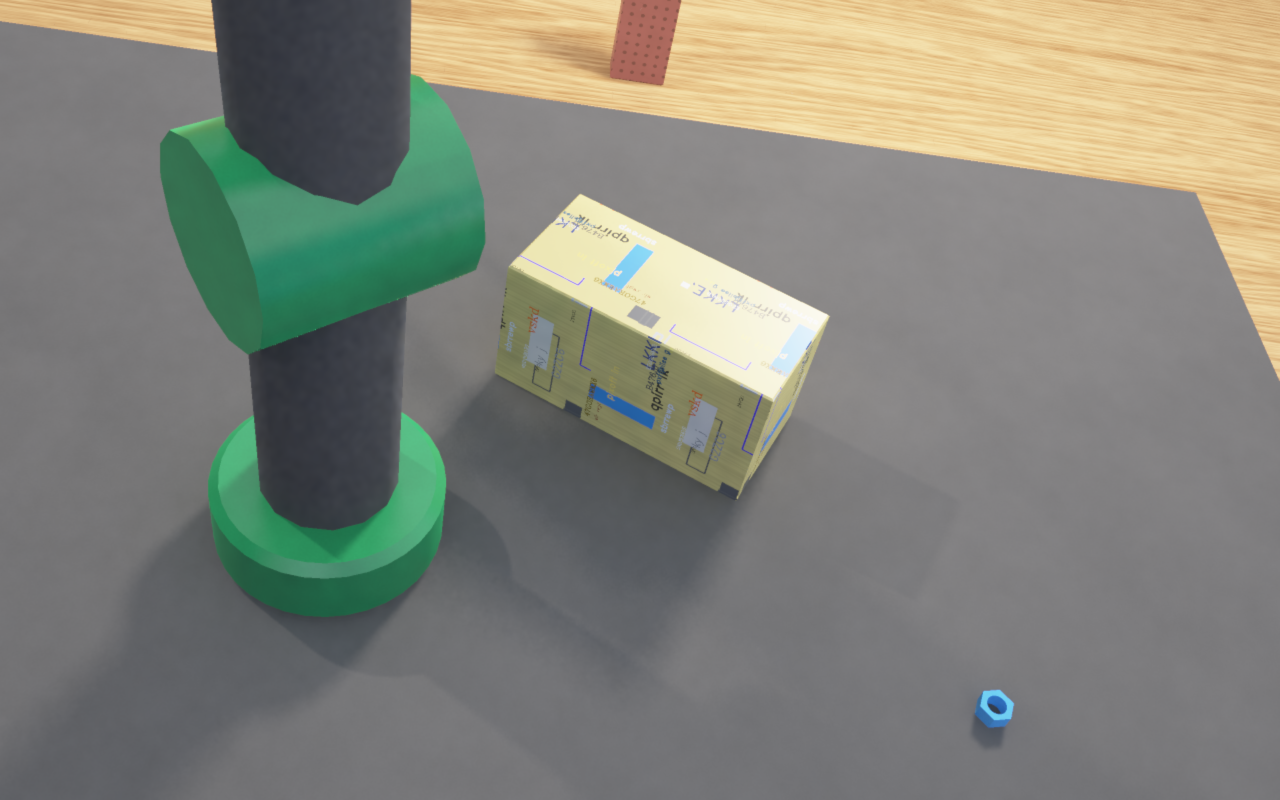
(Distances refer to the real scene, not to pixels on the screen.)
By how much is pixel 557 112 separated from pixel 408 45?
1.279 ft

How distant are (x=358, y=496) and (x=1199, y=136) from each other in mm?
2249

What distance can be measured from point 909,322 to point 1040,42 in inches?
79.58

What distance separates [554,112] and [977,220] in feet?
0.83

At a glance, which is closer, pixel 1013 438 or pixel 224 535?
pixel 224 535

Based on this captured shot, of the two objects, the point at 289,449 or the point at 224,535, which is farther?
the point at 224,535

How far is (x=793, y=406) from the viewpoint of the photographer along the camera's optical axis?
1.977 ft

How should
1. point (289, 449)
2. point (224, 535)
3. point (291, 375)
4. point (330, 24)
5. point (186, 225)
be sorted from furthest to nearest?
1. point (224, 535)
2. point (289, 449)
3. point (291, 375)
4. point (186, 225)
5. point (330, 24)

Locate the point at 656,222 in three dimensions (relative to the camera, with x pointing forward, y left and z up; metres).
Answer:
(0.688, -0.009, 0.095)

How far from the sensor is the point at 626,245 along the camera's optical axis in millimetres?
566

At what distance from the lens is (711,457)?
559mm

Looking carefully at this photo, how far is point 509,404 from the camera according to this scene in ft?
1.92

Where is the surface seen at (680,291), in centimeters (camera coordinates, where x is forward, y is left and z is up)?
(55.3, -1.8, 4.7)

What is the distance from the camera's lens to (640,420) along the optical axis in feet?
1.86

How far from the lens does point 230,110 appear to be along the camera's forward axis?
0.36 meters

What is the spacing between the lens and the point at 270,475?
46.9 centimetres

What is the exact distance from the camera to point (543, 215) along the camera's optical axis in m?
0.68
